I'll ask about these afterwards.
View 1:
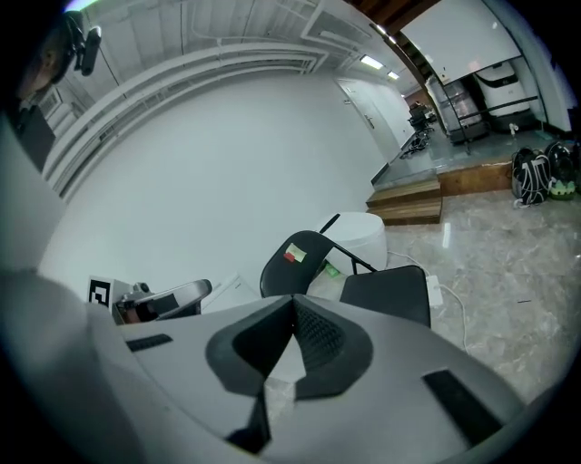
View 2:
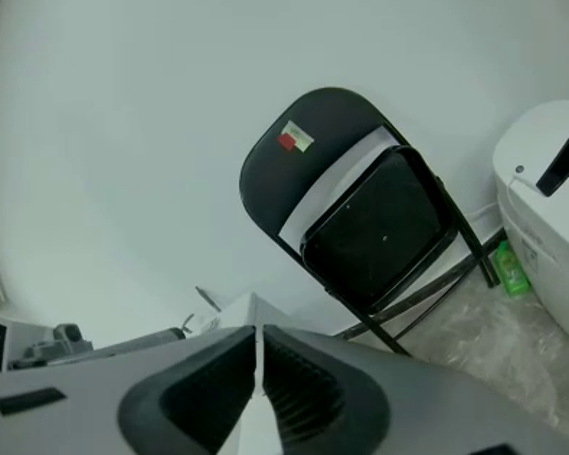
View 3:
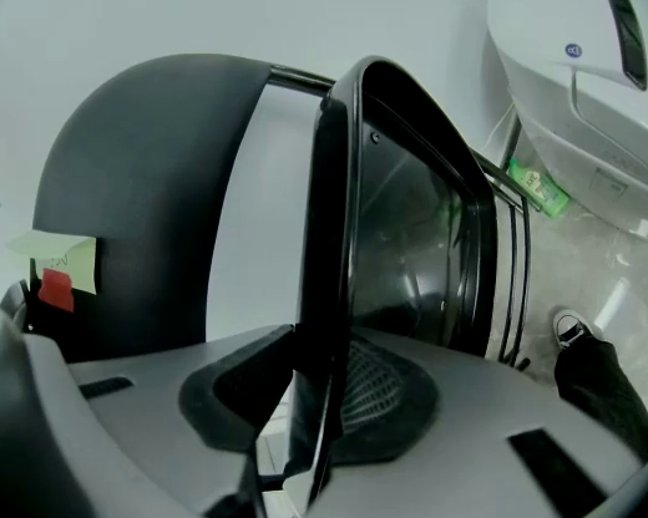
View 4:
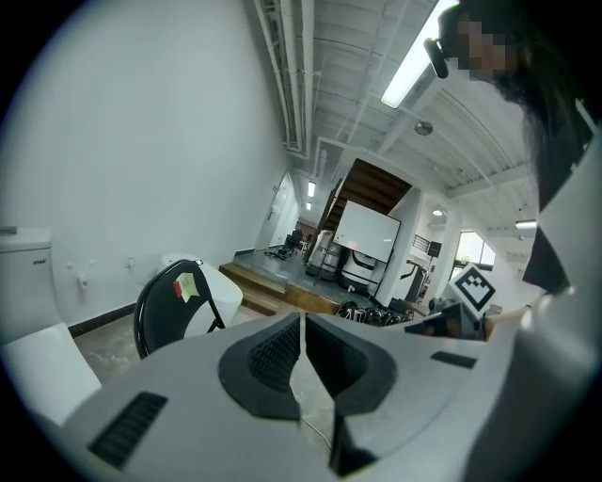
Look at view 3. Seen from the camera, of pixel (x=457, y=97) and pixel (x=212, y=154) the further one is pixel (x=457, y=97).
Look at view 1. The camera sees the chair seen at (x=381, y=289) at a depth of 1.7 feet.
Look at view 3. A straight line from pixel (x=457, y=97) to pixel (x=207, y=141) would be 1.6 feet long.
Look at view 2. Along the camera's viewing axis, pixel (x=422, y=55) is 1.6 feet out.
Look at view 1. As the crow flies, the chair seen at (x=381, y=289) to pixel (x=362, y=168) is 6.7 feet.
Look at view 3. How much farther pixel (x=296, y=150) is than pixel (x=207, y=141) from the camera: 0.3 feet.
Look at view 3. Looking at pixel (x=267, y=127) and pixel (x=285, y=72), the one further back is pixel (x=267, y=127).
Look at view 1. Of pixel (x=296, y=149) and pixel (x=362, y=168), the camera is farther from pixel (x=362, y=168).
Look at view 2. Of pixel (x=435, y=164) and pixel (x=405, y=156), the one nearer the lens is pixel (x=405, y=156).
